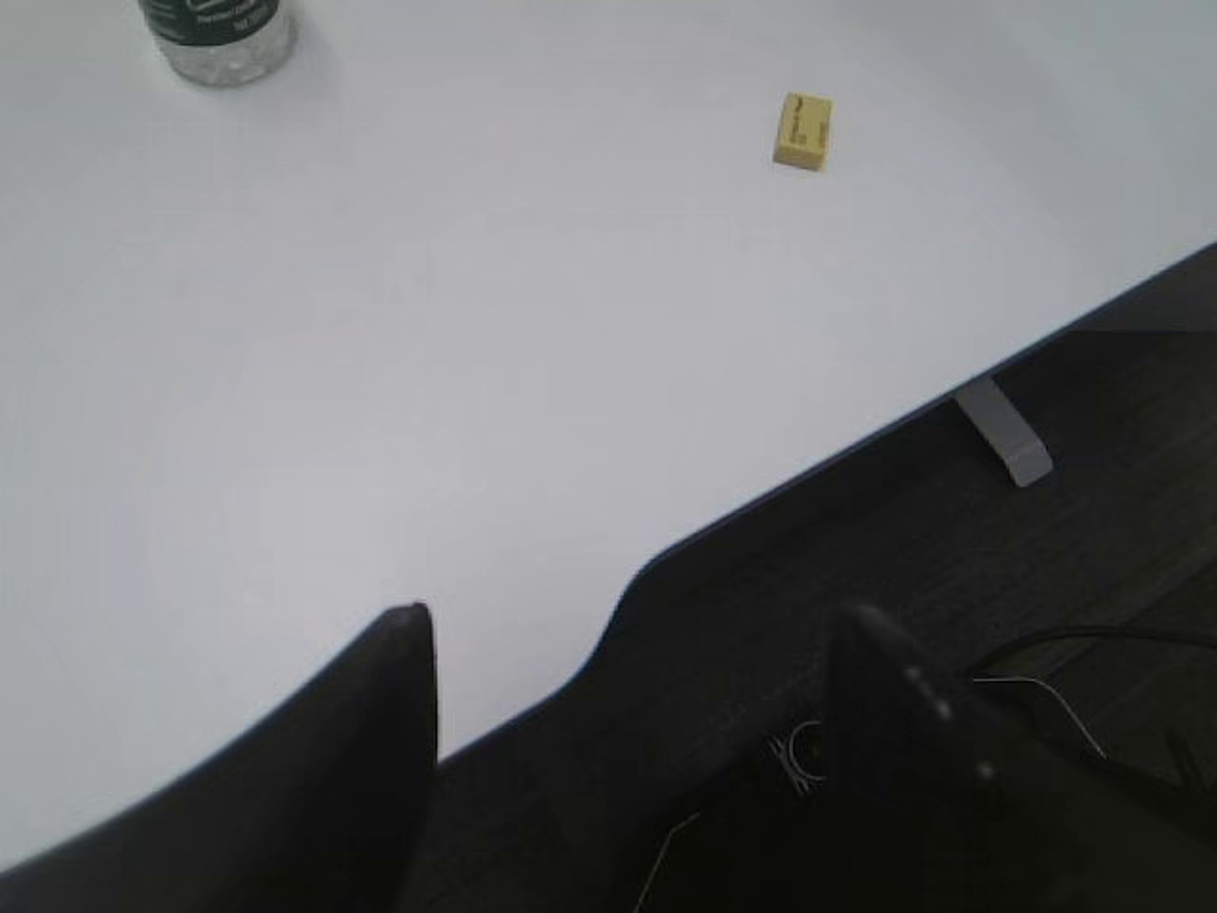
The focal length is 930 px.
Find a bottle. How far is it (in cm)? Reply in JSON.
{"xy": [221, 42], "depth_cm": 39.3}
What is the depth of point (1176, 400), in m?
1.182
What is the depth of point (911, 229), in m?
0.411
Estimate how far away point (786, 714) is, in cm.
98.7
